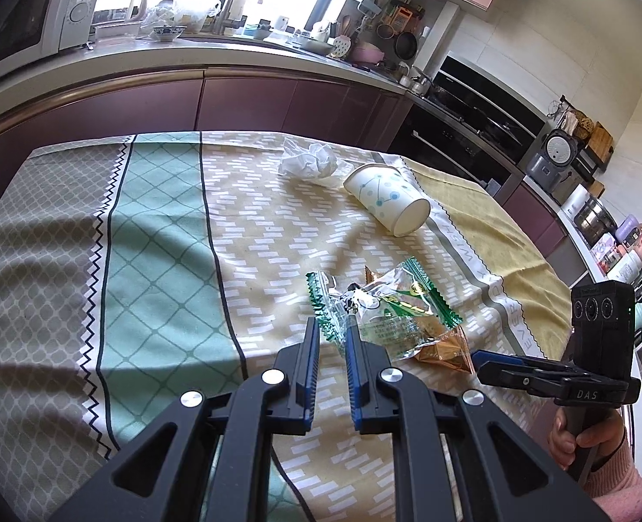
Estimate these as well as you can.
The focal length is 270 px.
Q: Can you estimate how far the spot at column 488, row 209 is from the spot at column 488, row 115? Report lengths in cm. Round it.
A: 148
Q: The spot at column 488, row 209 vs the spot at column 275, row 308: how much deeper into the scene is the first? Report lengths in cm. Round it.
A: 34
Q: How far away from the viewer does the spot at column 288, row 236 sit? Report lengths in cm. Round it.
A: 23
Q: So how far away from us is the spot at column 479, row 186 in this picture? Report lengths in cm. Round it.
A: 62
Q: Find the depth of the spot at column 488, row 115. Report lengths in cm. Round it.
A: 139
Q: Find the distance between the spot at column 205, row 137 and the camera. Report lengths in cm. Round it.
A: 27
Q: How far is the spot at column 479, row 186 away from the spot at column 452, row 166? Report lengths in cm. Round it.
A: 100
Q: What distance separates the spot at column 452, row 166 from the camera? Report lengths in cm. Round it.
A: 145
